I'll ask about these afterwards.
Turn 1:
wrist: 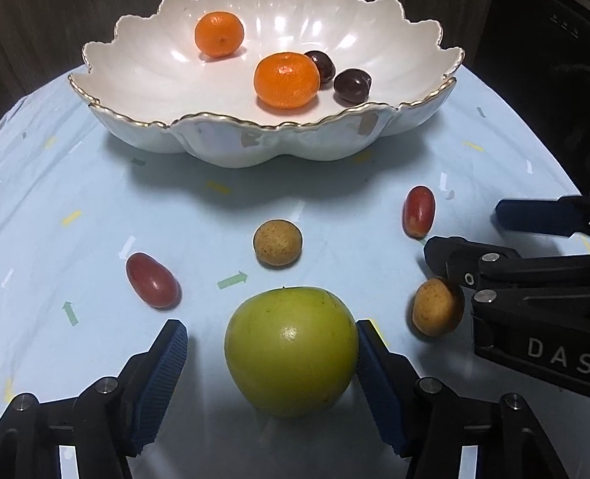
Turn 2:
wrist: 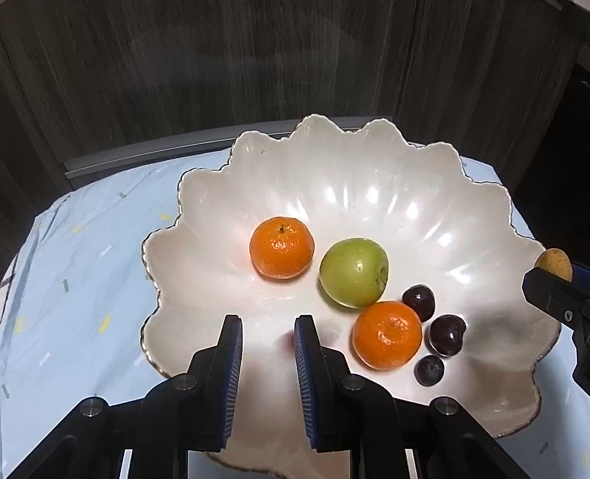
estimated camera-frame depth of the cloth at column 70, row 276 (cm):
23.0
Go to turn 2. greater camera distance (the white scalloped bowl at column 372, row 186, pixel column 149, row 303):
white scalloped bowl at column 372, row 186
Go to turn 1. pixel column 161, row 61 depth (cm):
23.5
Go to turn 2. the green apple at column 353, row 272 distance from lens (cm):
19.8
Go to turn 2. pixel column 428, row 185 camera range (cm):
26.2
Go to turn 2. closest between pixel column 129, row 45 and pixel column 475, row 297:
pixel column 475, row 297
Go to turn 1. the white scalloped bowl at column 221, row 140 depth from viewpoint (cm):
12.1
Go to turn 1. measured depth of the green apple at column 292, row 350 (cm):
8.6
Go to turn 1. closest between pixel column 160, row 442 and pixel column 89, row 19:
pixel column 160, row 442
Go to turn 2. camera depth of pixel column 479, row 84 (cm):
45.4
